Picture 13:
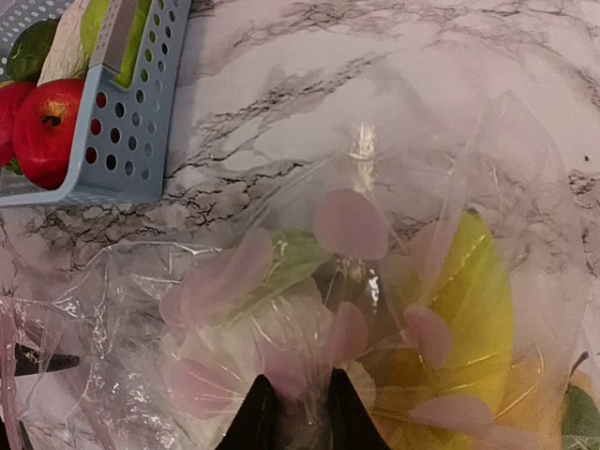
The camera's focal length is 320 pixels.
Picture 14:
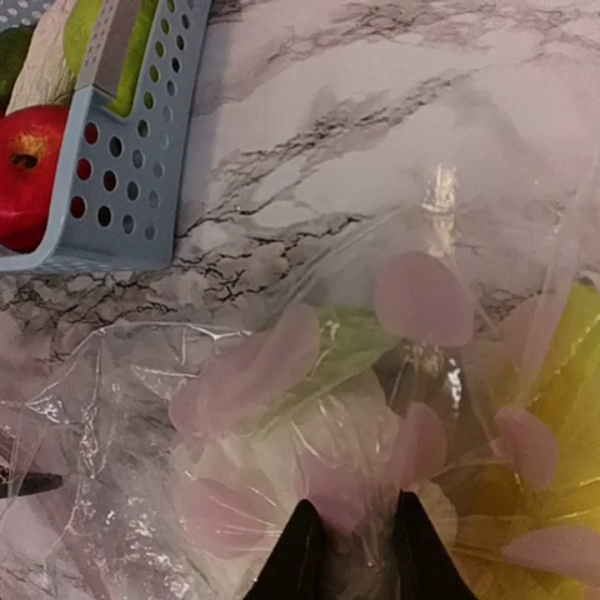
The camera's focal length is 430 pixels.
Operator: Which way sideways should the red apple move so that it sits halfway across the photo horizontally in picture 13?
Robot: right
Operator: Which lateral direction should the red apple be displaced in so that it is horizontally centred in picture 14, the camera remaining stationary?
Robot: right
